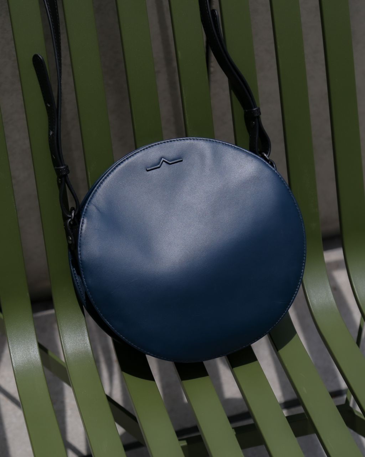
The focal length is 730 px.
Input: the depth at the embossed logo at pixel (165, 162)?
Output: Roughly 64.8 cm.
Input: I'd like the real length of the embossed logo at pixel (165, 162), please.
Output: Around 3.3 cm, longest side.
